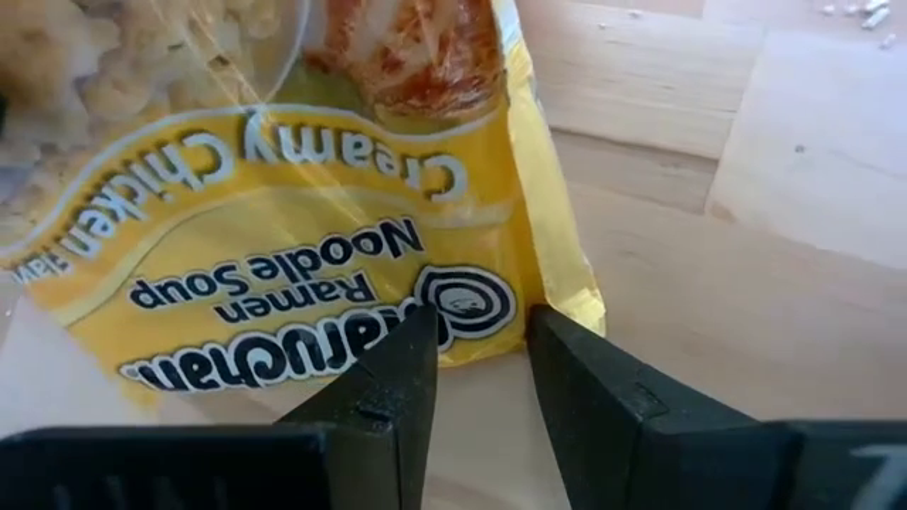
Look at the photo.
From the gripper's perspective, how far above or below its aim is the packet? 3.6cm up.
Which direction and how far sideways to align the fingertips with the packet? 4.6cm left.
